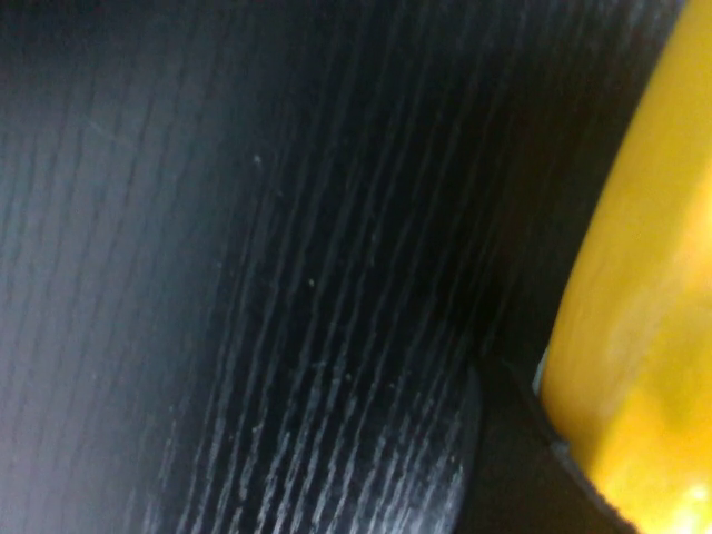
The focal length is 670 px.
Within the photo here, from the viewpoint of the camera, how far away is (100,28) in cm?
12.8

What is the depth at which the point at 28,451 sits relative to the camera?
0.159 meters

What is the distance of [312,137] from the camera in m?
0.129

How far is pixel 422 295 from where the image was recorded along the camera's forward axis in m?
0.136

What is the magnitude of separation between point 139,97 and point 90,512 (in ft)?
0.322

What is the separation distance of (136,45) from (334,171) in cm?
4.4

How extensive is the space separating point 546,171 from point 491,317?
30 millimetres

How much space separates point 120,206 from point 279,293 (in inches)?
1.44

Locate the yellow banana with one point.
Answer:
(633, 278)

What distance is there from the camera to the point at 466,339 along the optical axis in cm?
13.8

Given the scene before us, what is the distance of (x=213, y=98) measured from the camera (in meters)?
0.129

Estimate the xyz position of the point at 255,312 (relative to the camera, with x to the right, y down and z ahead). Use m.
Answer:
(-0.020, 0.006, 0.142)

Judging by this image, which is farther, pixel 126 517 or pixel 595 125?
pixel 126 517

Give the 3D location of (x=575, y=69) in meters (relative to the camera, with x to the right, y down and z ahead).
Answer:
(0.040, -0.038, 0.120)

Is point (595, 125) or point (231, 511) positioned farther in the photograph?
point (231, 511)

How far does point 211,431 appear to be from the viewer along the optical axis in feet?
0.497

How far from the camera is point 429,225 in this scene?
0.433 ft
